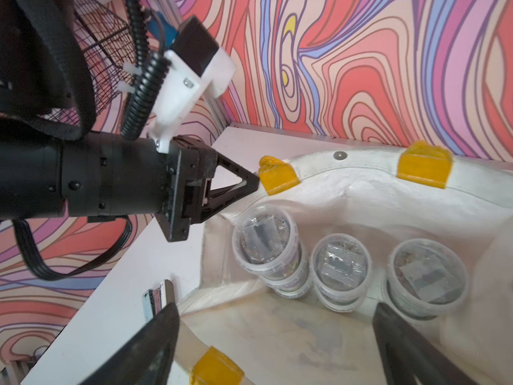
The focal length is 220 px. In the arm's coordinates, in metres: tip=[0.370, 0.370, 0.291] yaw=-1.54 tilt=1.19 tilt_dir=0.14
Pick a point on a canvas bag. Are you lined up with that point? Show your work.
Canvas bag: at (354, 196)
Going straight down, the gripper lands at: (319, 360)
Offset right in the picture ~ 0.068 m
Offset up in the picture ~ 0.148 m
Picture right, in the arm's axes = (cos(yaw), sin(yaw)) = (cos(-1.54), sin(-1.54)) = (0.031, -1.000)
Picture up, in the arm's axes = (-sin(yaw), cos(yaw)) = (1.000, 0.031)
Move = offset right * picture right + offset up * picture up = 0.068 * (0.031, -1.000) + 0.148 * (1.000, 0.031) = (0.150, -0.063) m
New position = tip + move = (0.370, 0.370) + (0.150, -0.063) = (0.520, 0.307) m
Distance to move = sqrt(0.150**2 + (-0.063)**2) = 0.163 m
Lined up (within 0.02 m)? 0.163 >= 0.02, so no
